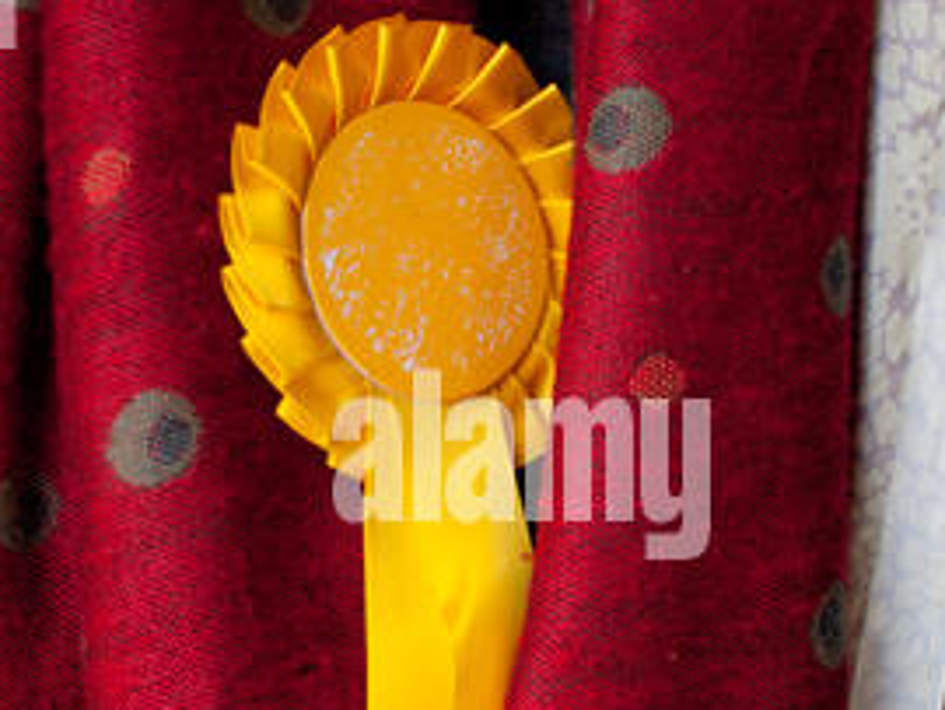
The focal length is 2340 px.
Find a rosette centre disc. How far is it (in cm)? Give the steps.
Pixel: (425, 250)
Opposite edges: (386, 106), (463, 396)
Size in pixels = √((463 - 386)² + (396 - 106)²) = 300 px
True size ≈ 5.4 cm
Depth = focal length × true size / size in pixels = 2340 × 5.4 / 300 = 42.1 cm
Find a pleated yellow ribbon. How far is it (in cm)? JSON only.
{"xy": [337, 323], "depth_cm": 41.1}
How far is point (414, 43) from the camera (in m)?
0.43
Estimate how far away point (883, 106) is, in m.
0.44
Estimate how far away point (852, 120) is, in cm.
42.6
